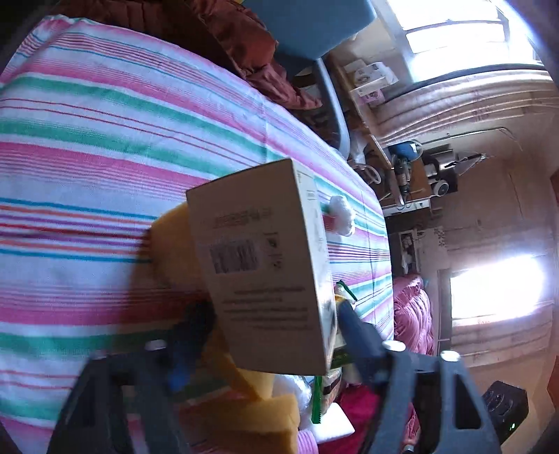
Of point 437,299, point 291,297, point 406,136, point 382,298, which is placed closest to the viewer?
point 291,297

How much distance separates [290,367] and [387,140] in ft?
5.107

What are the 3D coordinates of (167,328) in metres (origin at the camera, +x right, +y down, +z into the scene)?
(-0.072, 0.056, 0.124)

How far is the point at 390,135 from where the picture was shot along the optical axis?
1.148 metres

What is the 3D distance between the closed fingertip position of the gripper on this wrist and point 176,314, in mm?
68

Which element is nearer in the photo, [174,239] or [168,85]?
[174,239]

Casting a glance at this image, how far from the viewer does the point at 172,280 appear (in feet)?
0.411

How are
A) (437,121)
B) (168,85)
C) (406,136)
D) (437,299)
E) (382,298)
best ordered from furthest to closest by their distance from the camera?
1. (437,299)
2. (406,136)
3. (437,121)
4. (382,298)
5. (168,85)

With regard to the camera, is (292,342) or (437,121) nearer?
(292,342)

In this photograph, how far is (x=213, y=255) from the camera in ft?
0.302

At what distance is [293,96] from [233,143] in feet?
0.914

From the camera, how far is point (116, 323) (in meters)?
0.098

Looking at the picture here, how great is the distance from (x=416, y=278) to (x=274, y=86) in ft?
7.466

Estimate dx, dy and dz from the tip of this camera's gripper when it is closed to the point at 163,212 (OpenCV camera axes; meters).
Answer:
(-0.078, -0.057, 0.006)

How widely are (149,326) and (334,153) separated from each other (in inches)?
16.74

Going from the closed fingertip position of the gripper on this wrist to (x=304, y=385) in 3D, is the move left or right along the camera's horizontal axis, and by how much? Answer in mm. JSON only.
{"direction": "right", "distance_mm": 27}

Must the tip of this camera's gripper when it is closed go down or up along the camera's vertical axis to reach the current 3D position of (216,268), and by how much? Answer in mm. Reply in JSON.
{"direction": "up", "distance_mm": 24}

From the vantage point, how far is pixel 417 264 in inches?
89.14

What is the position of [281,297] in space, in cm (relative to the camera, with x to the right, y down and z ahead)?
(0.3, 2.2, 8.6)

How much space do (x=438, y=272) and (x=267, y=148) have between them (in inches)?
111.03

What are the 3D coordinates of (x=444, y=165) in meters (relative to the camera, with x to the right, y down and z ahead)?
(1.796, -0.839, 1.630)

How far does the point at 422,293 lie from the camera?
157.2 cm

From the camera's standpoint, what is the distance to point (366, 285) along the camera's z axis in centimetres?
40.8

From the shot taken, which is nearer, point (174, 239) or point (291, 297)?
point (291, 297)

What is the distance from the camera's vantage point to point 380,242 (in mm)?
547

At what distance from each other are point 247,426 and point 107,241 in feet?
0.474

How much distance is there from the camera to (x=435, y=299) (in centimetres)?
208.8
